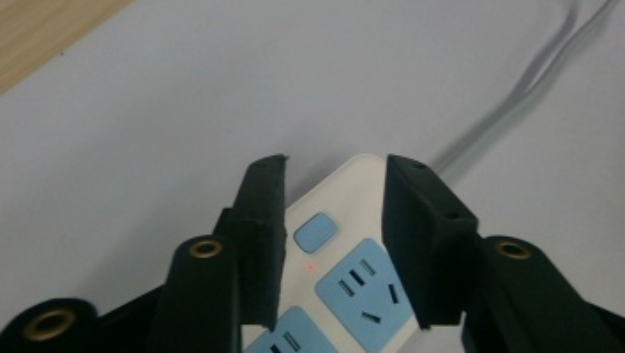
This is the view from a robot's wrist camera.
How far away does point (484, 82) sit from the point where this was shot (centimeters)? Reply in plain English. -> The picture puts point (484, 82) at a depth of 25.8 cm.
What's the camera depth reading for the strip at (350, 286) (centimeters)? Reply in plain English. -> The strip at (350, 286) is at a depth of 15.8 cm.
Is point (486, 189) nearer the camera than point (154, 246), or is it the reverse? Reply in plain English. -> Depth-wise, of point (486, 189) and point (154, 246), the nearer is point (154, 246).
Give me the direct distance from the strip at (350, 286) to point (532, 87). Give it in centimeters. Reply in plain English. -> As the crow flies, the strip at (350, 286) to point (532, 87) is 20.1 cm.
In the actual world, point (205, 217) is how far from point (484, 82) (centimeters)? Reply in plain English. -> Straight-line distance, point (205, 217) to point (484, 82): 20.1 cm.
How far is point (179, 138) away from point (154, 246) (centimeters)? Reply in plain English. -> The 3D distance between point (179, 138) and point (154, 246) comes to 5.9 cm.
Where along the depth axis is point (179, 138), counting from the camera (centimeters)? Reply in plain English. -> Measured from the camera, point (179, 138) is 20.5 cm away.
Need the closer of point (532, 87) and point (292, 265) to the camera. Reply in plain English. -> Of point (532, 87) and point (292, 265), nearest the camera position is point (292, 265).
